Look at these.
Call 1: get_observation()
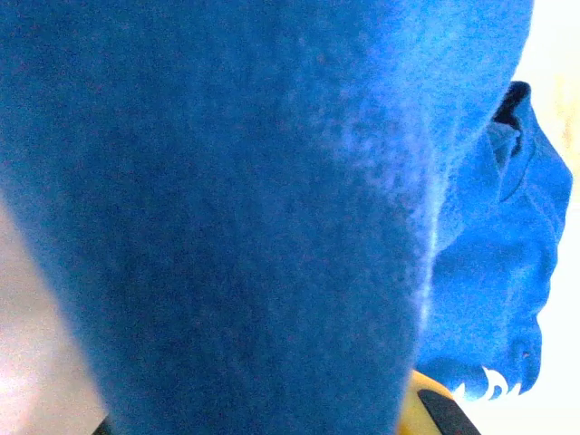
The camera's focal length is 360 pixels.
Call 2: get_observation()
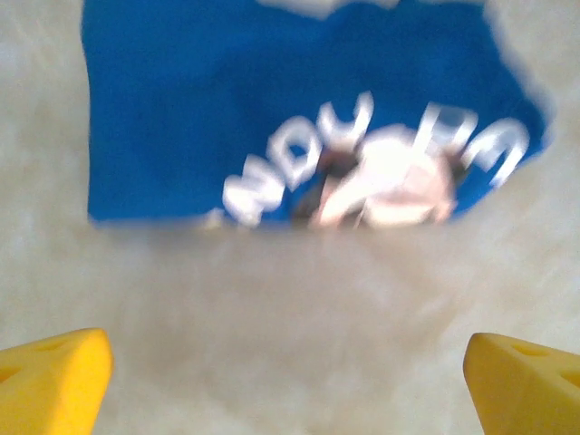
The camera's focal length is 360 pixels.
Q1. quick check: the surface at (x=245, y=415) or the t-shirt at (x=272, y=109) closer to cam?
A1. I'd say the surface at (x=245, y=415).

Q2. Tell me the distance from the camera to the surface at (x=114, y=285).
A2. The camera is 0.190 meters from the surface at (x=114, y=285).

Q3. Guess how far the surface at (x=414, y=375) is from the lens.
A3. Roughly 0.173 meters from the viewpoint.

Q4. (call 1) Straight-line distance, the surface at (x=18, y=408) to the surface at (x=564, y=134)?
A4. It's about 0.411 meters.

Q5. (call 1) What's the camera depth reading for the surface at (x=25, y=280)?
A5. 0.095 meters.

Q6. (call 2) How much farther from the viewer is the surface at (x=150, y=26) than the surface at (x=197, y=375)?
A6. Looks like 0.028 meters.

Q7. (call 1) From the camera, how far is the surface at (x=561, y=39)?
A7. 0.282 meters or so.

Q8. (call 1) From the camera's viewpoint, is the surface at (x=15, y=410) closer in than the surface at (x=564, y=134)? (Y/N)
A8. Y.

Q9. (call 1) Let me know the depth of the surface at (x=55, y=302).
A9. Roughly 0.100 meters.

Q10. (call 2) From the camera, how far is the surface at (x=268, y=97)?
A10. Estimated at 0.197 meters.

